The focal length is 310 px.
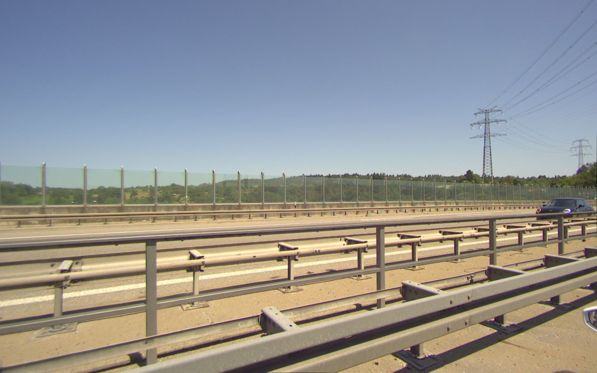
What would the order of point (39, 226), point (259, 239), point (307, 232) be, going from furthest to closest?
point (39, 226), point (307, 232), point (259, 239)

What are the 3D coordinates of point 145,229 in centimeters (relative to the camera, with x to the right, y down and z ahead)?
(-742, 187, 1459)

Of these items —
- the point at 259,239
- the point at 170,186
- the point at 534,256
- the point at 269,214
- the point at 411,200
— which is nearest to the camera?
the point at 534,256

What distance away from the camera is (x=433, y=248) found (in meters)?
8.38

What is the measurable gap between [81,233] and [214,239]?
712 centimetres

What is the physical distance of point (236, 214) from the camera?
78.4 feet

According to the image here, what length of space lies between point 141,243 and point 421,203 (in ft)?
97.0

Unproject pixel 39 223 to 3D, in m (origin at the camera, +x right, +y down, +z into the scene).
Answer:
(-14.95, 1.88, 17.53)

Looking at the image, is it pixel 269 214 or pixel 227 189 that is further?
pixel 227 189

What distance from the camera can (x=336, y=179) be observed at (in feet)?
95.9

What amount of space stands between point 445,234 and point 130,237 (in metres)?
10.8

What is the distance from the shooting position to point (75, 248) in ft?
28.9

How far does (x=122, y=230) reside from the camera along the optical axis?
14.4 meters

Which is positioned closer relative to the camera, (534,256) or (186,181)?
(534,256)

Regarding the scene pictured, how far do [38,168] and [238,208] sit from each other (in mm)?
12114

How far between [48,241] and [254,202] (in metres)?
15.0

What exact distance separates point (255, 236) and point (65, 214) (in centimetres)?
1317

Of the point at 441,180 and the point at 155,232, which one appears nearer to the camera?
the point at 155,232

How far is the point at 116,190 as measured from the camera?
20000 mm

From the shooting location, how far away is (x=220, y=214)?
76.2 feet

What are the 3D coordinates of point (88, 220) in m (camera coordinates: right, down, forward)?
(-13.24, 1.88, 19.05)

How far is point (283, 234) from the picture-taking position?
12055 mm

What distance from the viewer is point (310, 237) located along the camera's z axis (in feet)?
36.4
